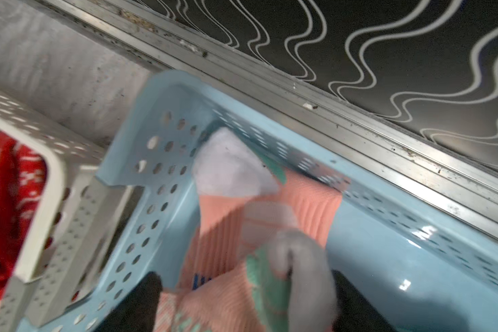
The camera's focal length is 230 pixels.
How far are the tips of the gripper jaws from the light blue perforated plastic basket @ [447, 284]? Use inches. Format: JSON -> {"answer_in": 5.8}
